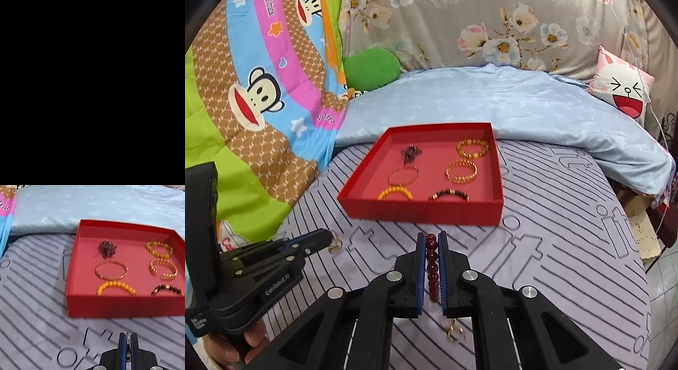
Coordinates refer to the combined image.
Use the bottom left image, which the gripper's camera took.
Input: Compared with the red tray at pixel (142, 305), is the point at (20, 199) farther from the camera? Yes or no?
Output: Yes
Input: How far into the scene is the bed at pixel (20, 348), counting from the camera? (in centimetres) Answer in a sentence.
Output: The range from the camera to the bed at pixel (20, 348) is 18.9 cm.
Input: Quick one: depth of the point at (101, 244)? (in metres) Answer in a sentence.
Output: Seen from the camera, the point at (101, 244) lies at a depth of 0.365 m.
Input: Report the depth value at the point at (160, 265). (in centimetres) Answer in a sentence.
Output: The estimated depth of the point at (160, 265) from the camera is 33.5 cm.
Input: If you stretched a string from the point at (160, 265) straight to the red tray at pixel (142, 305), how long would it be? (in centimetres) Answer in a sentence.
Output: A string stretched from the point at (160, 265) to the red tray at pixel (142, 305) would measure 16.1 cm.
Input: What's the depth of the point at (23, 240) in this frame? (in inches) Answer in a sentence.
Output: The range from the camera to the point at (23, 240) is 15.3 in.
